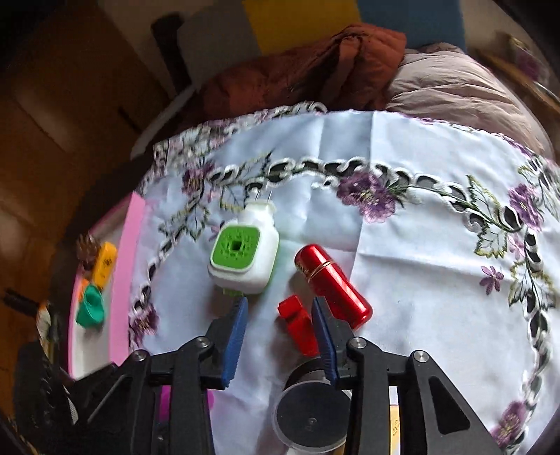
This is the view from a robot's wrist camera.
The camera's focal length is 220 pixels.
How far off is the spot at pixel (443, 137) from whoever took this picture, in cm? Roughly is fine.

19 cm

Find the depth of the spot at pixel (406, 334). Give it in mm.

130 mm

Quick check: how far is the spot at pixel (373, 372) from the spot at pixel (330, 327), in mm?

32 mm

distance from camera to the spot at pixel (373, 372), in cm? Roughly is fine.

6 cm

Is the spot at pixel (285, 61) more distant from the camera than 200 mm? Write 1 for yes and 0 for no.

1

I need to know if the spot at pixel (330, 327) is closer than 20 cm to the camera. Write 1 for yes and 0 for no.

1

